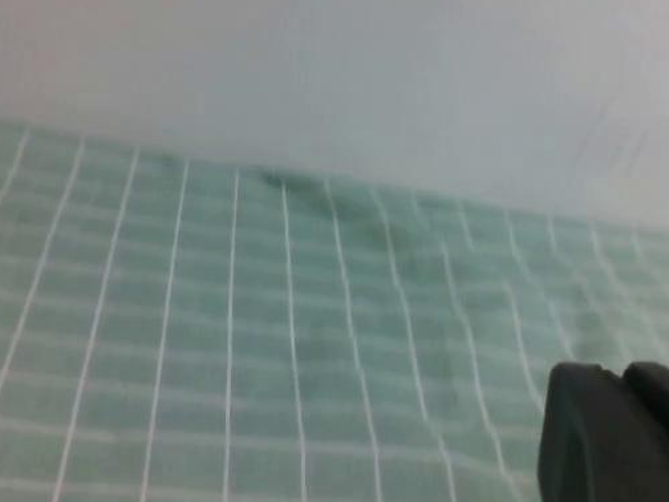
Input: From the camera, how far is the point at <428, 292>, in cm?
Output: ~67.2 centimetres
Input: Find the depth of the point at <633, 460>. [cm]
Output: ~8.9 centimetres
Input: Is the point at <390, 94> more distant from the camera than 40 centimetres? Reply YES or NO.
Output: YES
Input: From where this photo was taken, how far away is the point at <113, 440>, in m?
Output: ~0.485 metres
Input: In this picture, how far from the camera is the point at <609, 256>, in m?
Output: ~0.783 metres
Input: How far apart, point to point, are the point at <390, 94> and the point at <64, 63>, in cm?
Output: ~28.4 centimetres
